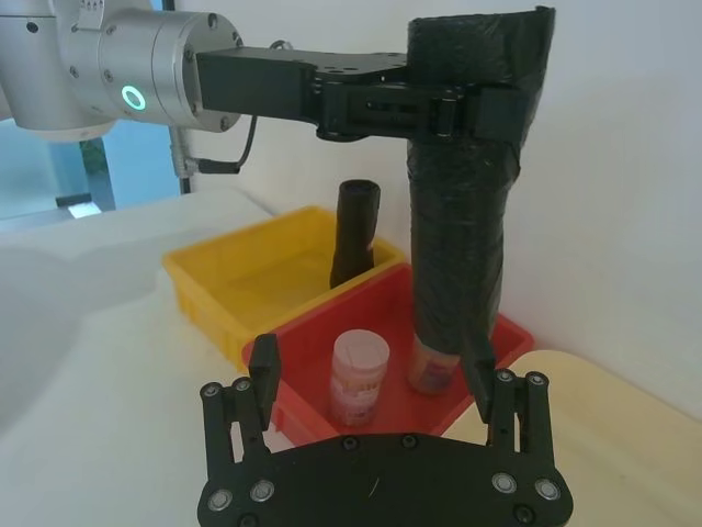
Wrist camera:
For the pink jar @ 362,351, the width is four centimetres.
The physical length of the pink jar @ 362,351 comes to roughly nine centimetres.
